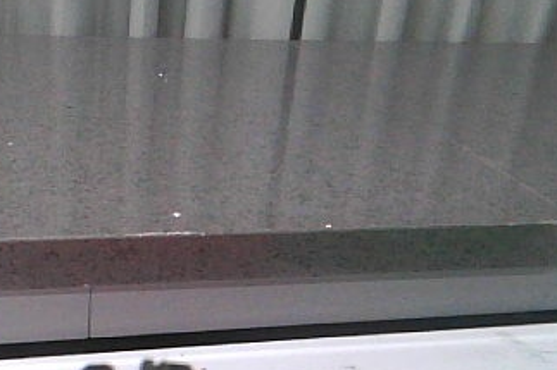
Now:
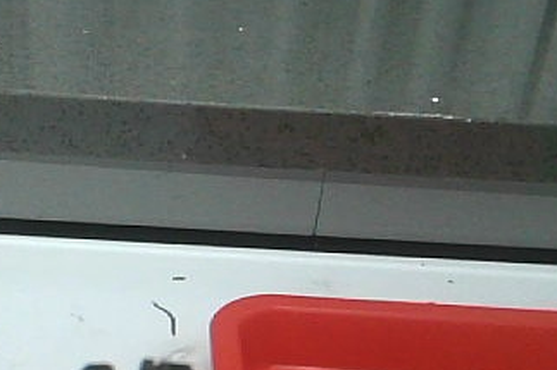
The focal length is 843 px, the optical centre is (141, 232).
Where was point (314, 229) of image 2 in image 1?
[89, 333]
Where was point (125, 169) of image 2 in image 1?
out of view
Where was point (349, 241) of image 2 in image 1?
[118, 341]
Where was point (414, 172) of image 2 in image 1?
[165, 280]
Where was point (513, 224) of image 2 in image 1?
[251, 311]
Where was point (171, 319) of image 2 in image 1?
out of view
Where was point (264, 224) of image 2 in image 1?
[43, 335]
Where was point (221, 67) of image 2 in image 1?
out of view
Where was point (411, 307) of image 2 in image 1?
out of view
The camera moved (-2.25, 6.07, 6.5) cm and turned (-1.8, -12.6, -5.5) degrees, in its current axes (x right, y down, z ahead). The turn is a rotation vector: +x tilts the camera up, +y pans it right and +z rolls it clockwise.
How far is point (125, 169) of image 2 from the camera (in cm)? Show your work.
Match in image 1: out of view, so can't triangulate
Depth: about 53.7 cm
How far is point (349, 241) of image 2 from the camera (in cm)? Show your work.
Match in image 1: (118, 341)
Lens distortion: small
Without the rotation = (118, 341) rotated by (1.8, 12.6, 5.5) degrees = (296, 322)
Parallax in y = 322 - 241 = 81 px
Pixels from centre = 322 - 232 = 90 px
Depth = (focal length * move down - pixels from centre * move ahead) / parallax = (843 * 6.07 - 90 * 6.5) / 81 = (5117.01 - 585) / 81 = 4532.01 / 81 = 56.0 cm
